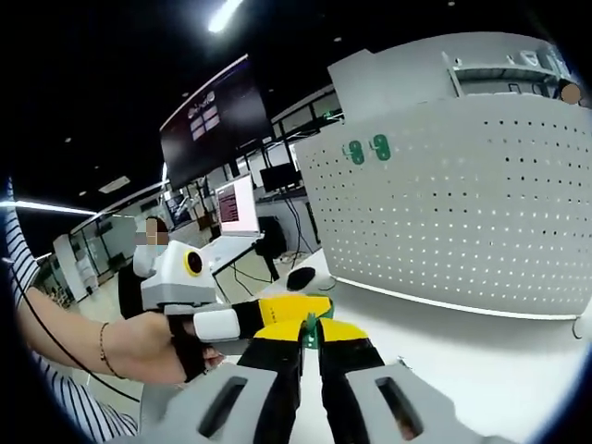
the surface at (284, 326) camera distance: 91 mm.
depth of the surface at (151, 276): 136 mm.
distance from camera to the surface at (291, 276): 579 mm.
the surface at (209, 337) distance from viewpoint: 104 mm.
